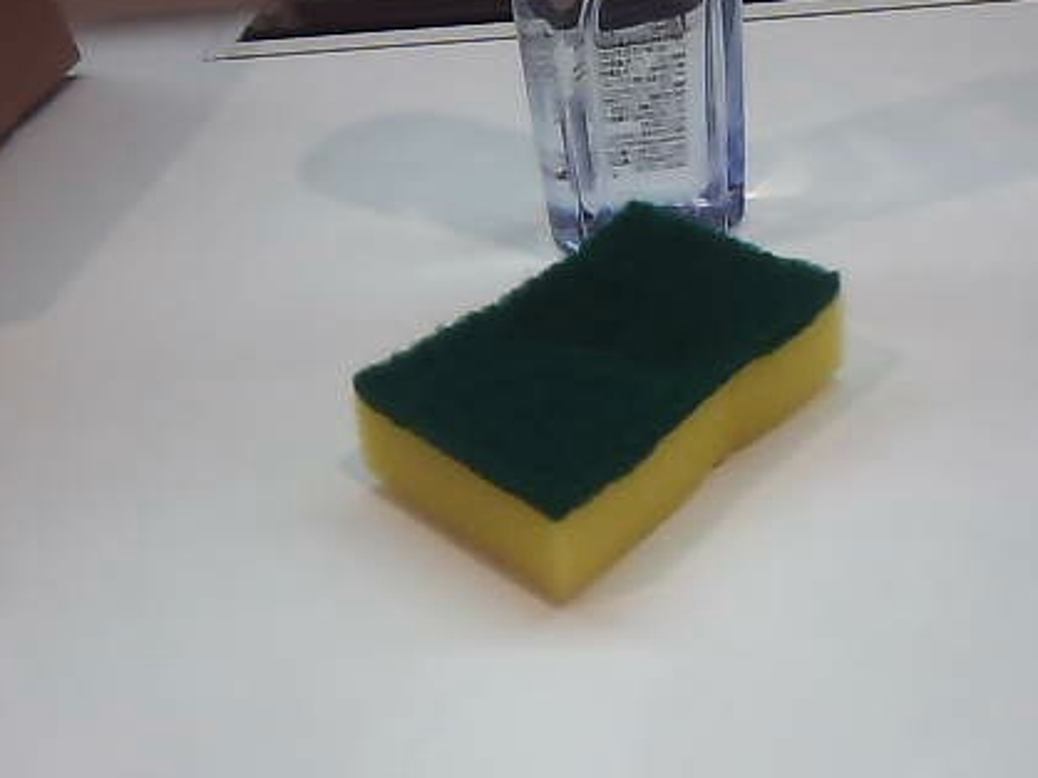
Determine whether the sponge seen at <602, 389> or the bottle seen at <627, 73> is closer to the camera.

the sponge

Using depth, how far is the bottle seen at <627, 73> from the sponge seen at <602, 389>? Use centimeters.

approx. 10.1 cm

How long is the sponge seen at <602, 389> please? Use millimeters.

approx. 108 mm

